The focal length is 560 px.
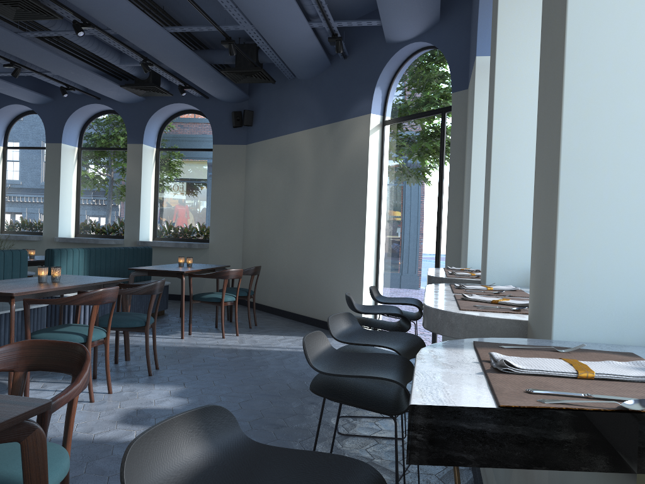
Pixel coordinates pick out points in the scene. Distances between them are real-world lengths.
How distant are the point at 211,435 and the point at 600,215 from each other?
3.24 ft

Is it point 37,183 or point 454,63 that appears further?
point 37,183

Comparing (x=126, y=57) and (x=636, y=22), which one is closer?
(x=636, y=22)

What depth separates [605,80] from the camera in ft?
4.15

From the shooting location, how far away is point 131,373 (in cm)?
468

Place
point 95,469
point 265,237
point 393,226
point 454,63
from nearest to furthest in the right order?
point 95,469
point 454,63
point 393,226
point 265,237

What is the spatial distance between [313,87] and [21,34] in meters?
3.64

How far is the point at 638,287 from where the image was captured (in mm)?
1251

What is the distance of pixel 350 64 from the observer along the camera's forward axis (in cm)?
697

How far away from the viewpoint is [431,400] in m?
0.76

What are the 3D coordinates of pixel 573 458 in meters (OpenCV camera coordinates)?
(0.35, 0.30, 0.79)

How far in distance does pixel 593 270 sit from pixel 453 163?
4366mm

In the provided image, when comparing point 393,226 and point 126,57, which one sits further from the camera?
point 126,57

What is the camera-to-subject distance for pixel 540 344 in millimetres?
1221

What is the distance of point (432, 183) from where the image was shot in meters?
6.03

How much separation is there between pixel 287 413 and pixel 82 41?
19.2 feet

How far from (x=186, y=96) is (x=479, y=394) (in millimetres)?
9525

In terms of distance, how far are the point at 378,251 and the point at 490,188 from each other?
3.89 m

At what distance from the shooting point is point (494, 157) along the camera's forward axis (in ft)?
9.38

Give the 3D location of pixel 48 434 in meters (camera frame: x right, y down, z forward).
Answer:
(-1.59, 1.12, 3.24)

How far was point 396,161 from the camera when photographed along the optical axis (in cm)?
652

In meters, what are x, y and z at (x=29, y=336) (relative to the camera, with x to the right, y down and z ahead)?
(-1.99, 0.64, 3.78)

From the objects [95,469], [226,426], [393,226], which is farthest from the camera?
[393,226]
